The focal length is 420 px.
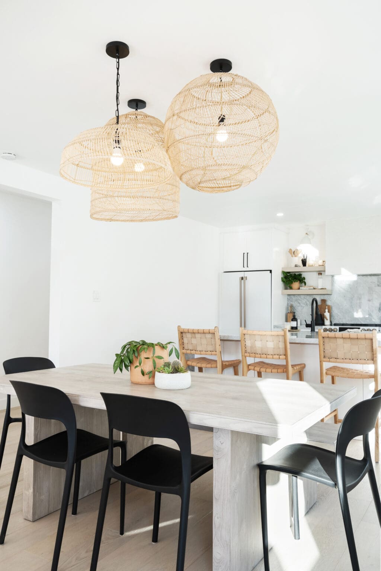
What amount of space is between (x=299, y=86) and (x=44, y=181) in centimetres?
249

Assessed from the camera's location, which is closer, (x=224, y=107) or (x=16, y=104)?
(x=224, y=107)

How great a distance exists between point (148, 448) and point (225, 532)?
0.54 m

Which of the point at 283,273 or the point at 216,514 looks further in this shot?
the point at 283,273

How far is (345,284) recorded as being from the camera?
5914mm

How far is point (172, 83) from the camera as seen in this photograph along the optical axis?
2.42m

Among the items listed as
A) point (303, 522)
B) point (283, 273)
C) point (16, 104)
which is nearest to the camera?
point (303, 522)

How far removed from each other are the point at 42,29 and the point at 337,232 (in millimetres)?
4689

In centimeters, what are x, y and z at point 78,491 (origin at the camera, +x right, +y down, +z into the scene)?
(-64, 118, 241)

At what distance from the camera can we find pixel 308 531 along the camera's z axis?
83.7 inches

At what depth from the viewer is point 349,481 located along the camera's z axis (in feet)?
5.33

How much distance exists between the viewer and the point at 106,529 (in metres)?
2.13

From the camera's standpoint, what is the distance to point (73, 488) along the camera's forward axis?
2.43 metres

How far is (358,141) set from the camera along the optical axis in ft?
10.4

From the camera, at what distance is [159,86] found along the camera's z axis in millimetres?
2457

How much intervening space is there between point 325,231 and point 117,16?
4.72 metres

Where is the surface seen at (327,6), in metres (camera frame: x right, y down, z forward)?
(0.58, -1.17, 1.77)

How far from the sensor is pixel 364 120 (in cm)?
286

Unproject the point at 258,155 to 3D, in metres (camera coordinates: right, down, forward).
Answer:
(0.30, -0.58, 1.88)

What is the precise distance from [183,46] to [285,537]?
2452 mm

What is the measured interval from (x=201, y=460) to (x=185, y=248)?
406 centimetres

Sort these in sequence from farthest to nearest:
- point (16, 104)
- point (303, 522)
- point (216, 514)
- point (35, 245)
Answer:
1. point (35, 245)
2. point (16, 104)
3. point (303, 522)
4. point (216, 514)

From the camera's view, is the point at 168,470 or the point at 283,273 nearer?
the point at 168,470
